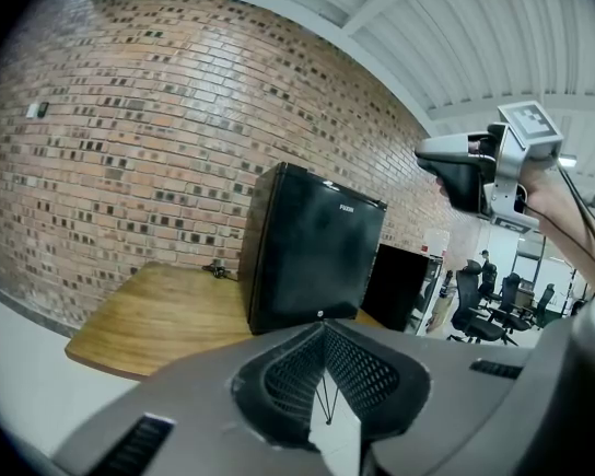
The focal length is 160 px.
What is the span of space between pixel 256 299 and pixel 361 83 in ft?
5.30

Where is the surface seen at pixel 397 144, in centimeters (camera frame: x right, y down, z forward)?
(91.2, -87.7, 124.4)

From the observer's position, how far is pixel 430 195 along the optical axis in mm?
1653

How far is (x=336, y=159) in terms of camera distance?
104.3 centimetres

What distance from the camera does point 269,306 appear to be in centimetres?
44.1

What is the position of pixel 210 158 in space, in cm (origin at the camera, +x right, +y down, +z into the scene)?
(-45.7, -40.5, 77.0)

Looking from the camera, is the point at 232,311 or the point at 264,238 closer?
the point at 264,238

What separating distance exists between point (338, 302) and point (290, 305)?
18.1 cm

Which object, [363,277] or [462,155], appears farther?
[363,277]

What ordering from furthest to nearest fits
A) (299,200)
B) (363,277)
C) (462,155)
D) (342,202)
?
(363,277), (342,202), (299,200), (462,155)

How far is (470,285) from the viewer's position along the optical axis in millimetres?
1329

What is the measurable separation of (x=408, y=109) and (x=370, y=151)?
0.86 metres

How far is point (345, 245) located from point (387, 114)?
4.745 feet

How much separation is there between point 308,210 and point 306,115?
0.84 metres

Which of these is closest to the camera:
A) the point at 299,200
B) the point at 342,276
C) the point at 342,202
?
the point at 299,200

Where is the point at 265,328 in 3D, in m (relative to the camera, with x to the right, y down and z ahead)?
(-0.098, 0.263, 0.449)

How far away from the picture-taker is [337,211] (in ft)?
1.49

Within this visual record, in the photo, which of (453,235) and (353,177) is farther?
(453,235)

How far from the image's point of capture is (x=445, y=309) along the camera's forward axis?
171.5 centimetres

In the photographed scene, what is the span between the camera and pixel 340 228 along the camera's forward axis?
1.553 feet

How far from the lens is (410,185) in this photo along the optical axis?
1437 millimetres

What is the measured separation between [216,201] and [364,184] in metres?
1.04

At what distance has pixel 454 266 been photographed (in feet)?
8.91
